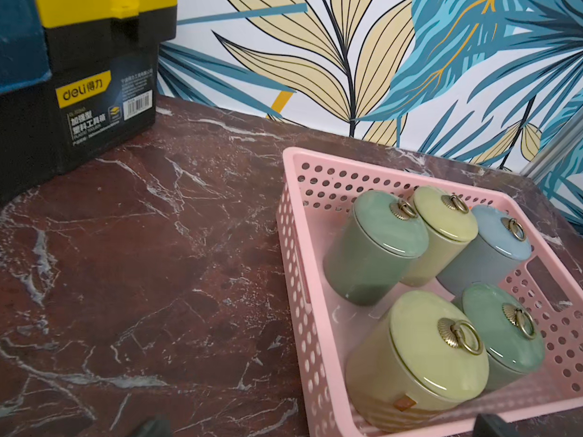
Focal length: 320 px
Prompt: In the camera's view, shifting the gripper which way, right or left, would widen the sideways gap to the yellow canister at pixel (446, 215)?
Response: left

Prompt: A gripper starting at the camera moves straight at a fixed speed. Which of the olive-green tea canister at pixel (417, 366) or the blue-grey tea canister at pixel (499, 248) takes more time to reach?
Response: the blue-grey tea canister

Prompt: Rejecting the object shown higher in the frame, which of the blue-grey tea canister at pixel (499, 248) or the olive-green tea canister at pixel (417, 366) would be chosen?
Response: the olive-green tea canister

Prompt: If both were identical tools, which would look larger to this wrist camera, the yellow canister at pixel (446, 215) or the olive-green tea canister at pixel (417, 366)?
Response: the olive-green tea canister

